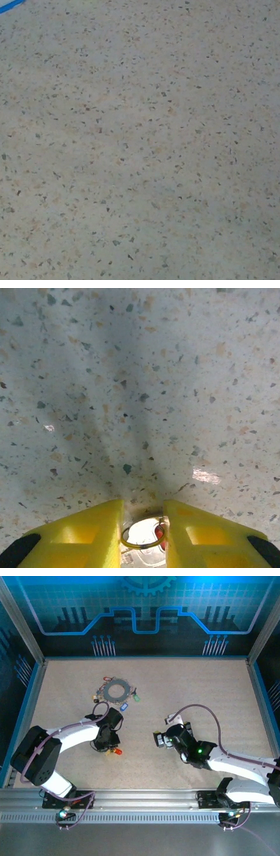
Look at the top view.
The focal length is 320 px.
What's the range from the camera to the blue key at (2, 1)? 0.293 meters
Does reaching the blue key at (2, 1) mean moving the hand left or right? Left
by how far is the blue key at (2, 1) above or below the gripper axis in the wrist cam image Up 0.043 meters
